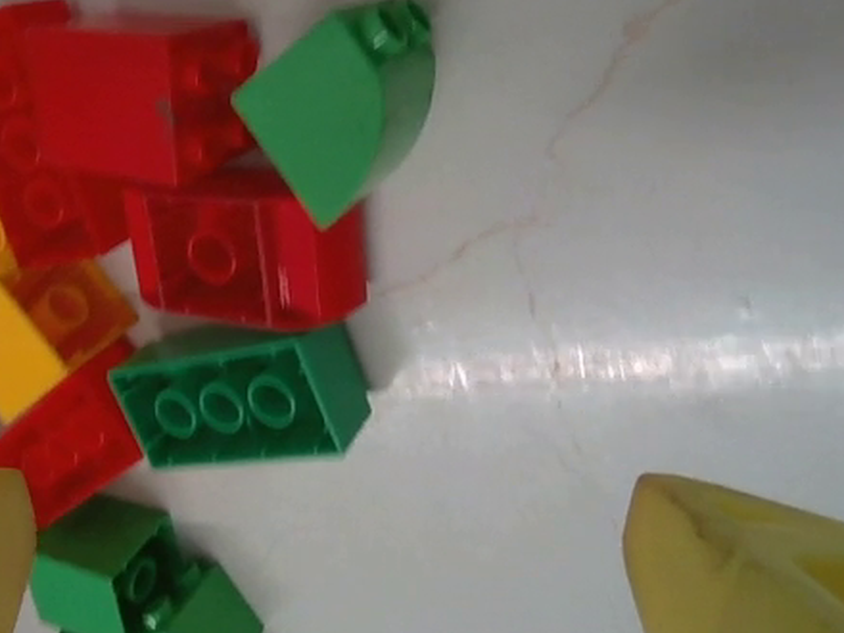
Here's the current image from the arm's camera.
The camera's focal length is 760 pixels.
Query: In a 180-degree rotated copy of this photo, is the gripper to the right of the green brick @ (108, 561)?
1: no
2: yes
Result: 1: no
Query: If this photo were converted to a disparity image with closer points shown lighter, which would be darker, the green brick @ (108, 561) or the green lego @ (338, 106)?
1: the green brick
2: the green lego
Result: 1: the green brick
Query: For an observer way out past the green brick @ (108, 561) and the green lego @ (338, 106), facing the camera, which would be the background object, the green lego @ (338, 106) or the green brick @ (108, 561)?
1: the green brick
2: the green lego
Result: 2: the green lego
Query: In pixel coordinates with the origin at the top-left and y increasing downward, which has the smaller y value: the green lego @ (338, 106) or the green brick @ (108, 561)?
1: the green lego
2: the green brick
Result: 1: the green lego
Query: To bring the green brick @ (108, 561) and the gripper together by moving only the gripper, which way should it go in the camera view: left or right?
1: right
2: left
Result: 2: left
